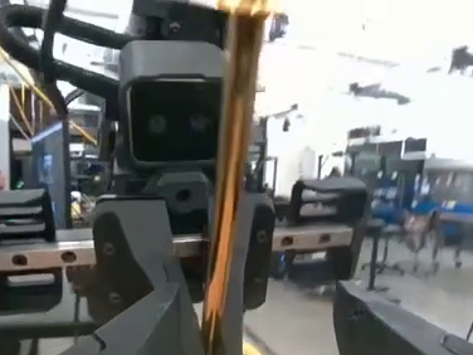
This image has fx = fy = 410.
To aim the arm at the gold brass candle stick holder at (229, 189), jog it nine millimetres left and thirty-one millimetres up.
